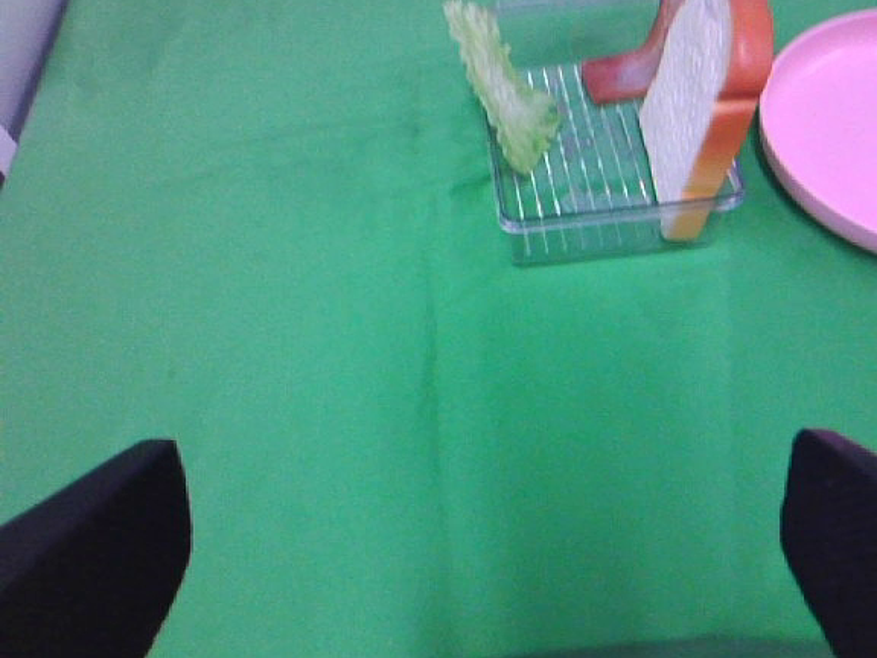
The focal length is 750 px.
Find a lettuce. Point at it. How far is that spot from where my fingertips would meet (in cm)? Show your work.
Where the fingertips would meet: pixel (483, 487), depth ~ 12.1 cm
Lettuce: pixel (523, 113), depth ~ 49.4 cm
Forward = object depth - fingertip depth = 49.4 - 12.1 = 37.3 cm
Right of the fingertips ~ 2.5 cm
Down from the fingertips ~ -14.7 cm
Distance = sqrt(forward**2 + right**2 + down**2) = sqrt(37.3**2 + 2.5**2 + (-14.7)**2) = 40.2 cm
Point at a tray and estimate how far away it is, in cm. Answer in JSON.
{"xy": [545, 32], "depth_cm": 52.1}
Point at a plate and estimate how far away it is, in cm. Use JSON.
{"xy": [868, 98], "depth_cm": 49.5}
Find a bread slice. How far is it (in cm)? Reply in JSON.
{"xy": [719, 49], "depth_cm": 36.2}
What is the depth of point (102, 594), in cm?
9.6
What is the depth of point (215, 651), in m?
0.34
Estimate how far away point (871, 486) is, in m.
0.10
